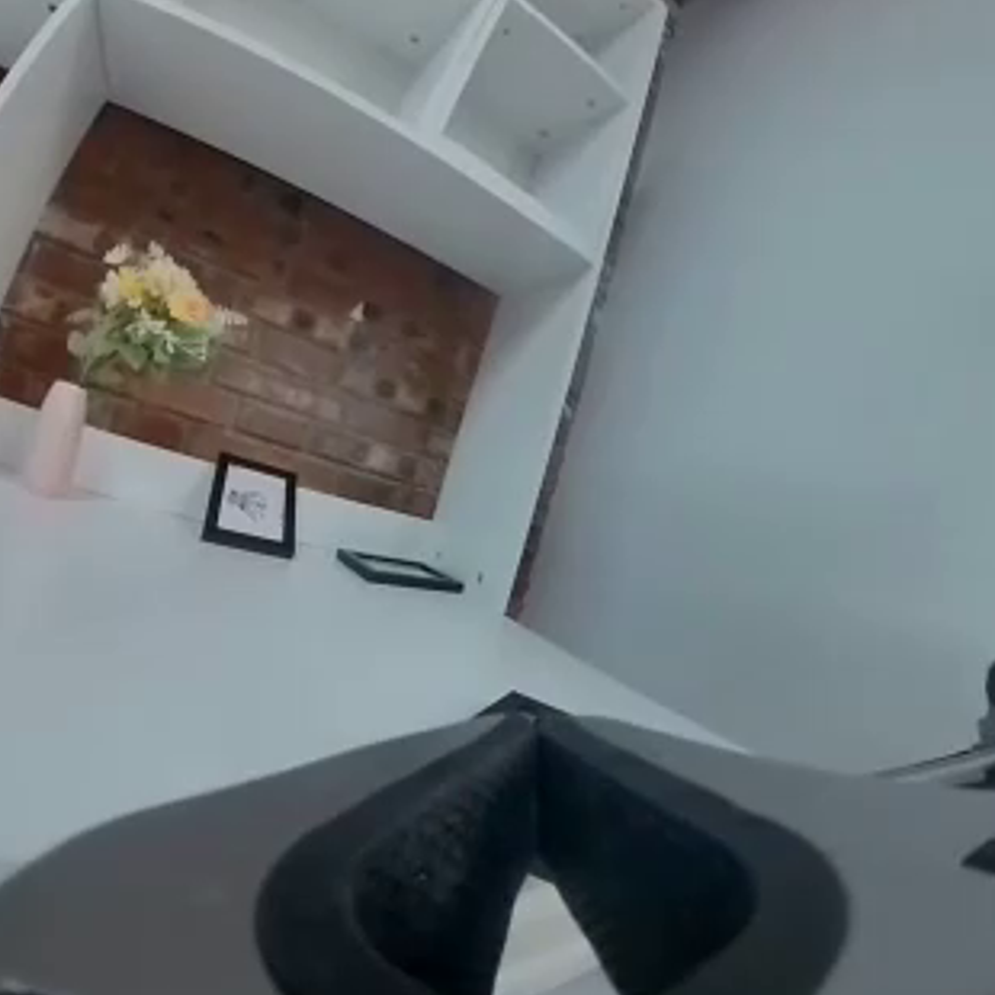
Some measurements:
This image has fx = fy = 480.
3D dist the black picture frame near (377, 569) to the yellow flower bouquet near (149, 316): 39.6 centimeters
